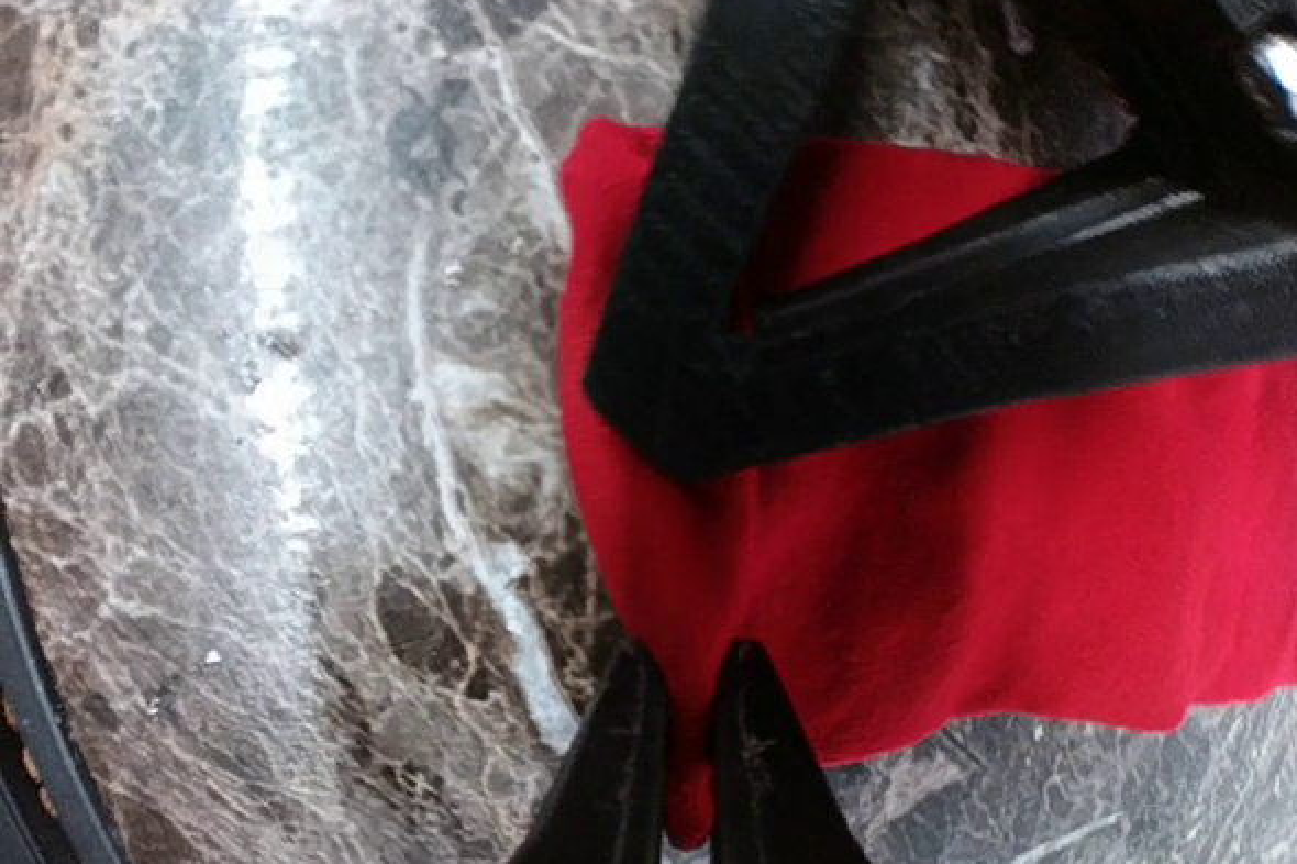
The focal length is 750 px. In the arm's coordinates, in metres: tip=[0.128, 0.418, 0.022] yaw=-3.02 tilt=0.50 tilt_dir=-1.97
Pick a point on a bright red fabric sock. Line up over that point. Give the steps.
Bright red fabric sock: at (1095, 557)
Where the gripper would land: (680, 662)
Offset right in the image: about 0.062 m
Offset up in the image: about 0.006 m
Image right, in the arm's axes = (cos(yaw), sin(yaw)) = (cos(-3.02), sin(-3.02)) = (-0.993, -0.121)
Image up, in the arm's axes = (-sin(yaw), cos(yaw)) = (0.121, -0.993)
Move = offset right * image right + offset up * image up = 0.062 * (-0.993, -0.121) + 0.006 * (0.121, -0.993) = (-0.061, -0.013) m
Goal = tip + move = (0.128, 0.418) + (-0.061, -0.013) = (0.067, 0.405) m
Length of the move = sqrt((-0.061)^2 + (-0.013)^2) = 0.062 m
Lined up already (within 0.02 m)? 0.062 >= 0.02, so no
